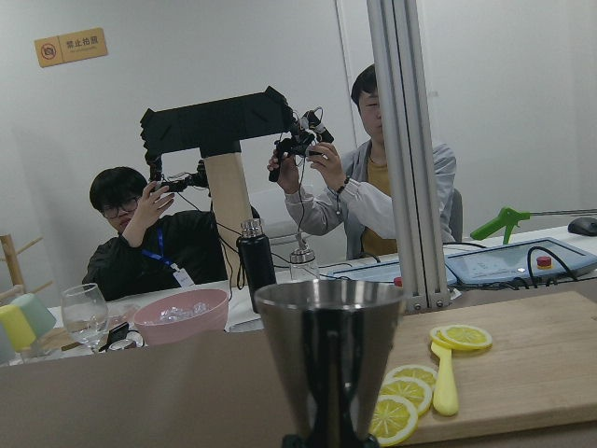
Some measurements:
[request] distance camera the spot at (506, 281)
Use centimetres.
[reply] Around 92.1 cm
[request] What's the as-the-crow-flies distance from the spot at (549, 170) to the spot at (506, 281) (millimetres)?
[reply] Around 1976 mm
